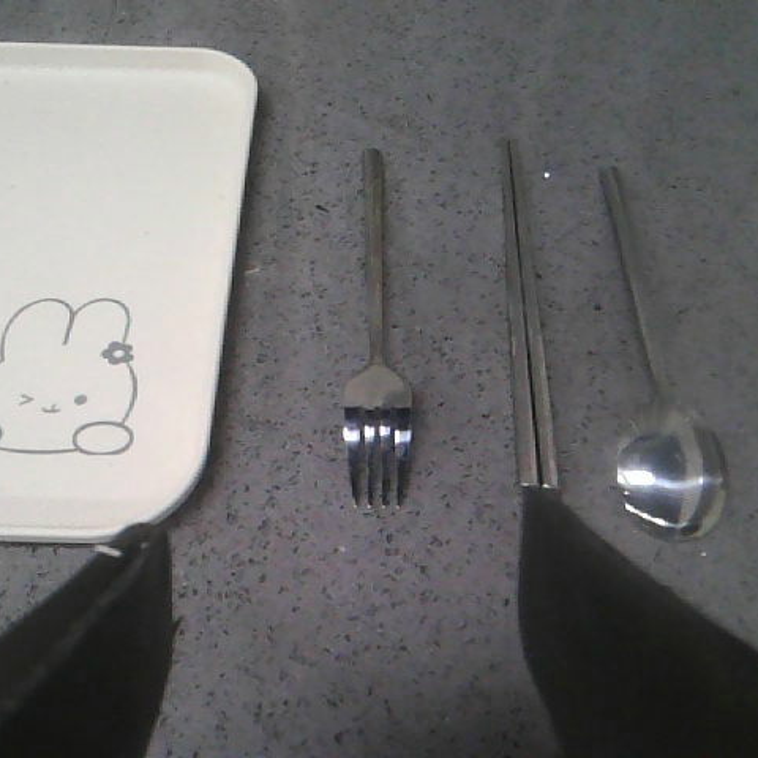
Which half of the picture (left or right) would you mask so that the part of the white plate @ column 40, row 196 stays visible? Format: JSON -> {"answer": "right"}
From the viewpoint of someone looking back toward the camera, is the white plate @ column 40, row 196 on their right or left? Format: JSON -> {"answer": "right"}
